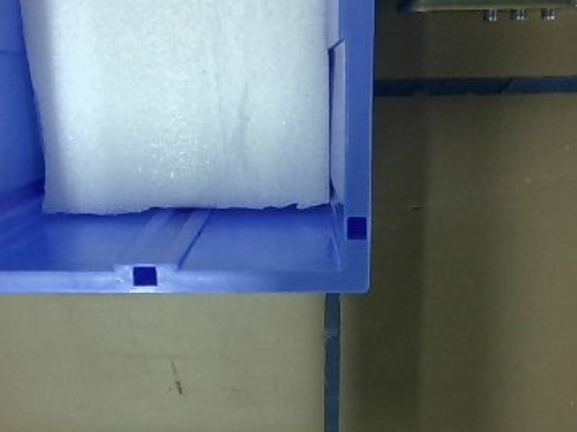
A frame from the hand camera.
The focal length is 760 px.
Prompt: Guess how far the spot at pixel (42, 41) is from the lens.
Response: The spot at pixel (42, 41) sits about 0.428 metres away.

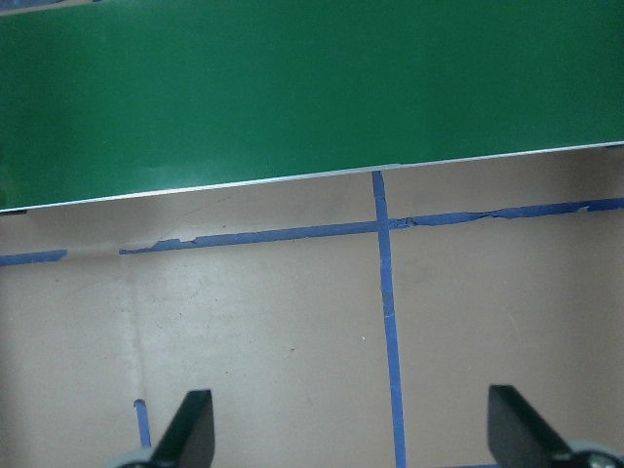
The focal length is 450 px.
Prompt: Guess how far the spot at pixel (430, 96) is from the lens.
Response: The spot at pixel (430, 96) sits about 0.334 metres away.

